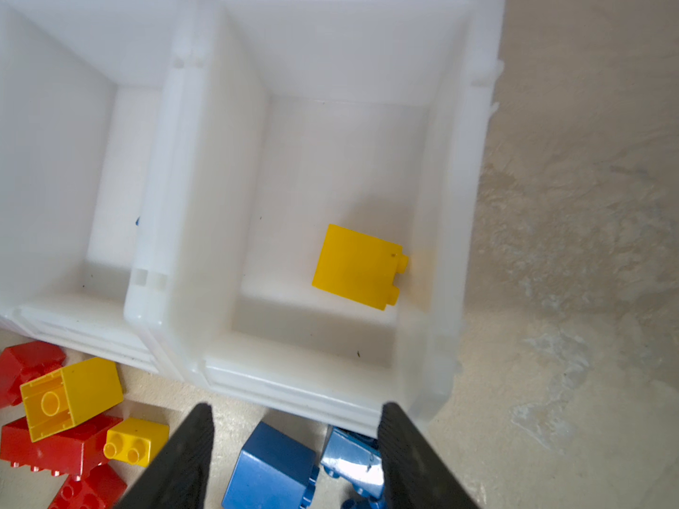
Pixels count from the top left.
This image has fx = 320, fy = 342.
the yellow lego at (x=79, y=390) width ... 3.2cm
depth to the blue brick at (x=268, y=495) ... 16.6cm
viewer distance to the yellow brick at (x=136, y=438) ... 19.9cm
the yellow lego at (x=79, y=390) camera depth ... 19.1cm
